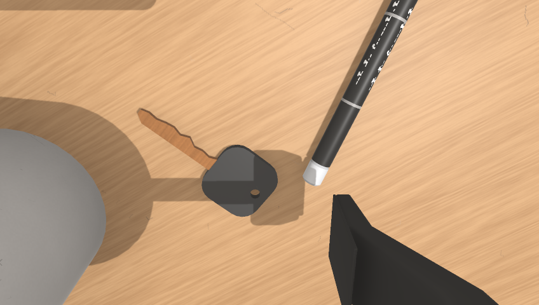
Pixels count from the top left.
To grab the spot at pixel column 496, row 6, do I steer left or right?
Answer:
right
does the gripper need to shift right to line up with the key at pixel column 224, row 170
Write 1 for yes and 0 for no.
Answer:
1
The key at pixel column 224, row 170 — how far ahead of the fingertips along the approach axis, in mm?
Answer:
24 mm
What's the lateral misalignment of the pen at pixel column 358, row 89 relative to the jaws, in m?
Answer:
right by 0.060 m
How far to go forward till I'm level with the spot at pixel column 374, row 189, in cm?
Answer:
3.0 cm
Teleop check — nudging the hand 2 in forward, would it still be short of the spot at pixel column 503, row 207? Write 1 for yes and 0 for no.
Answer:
0
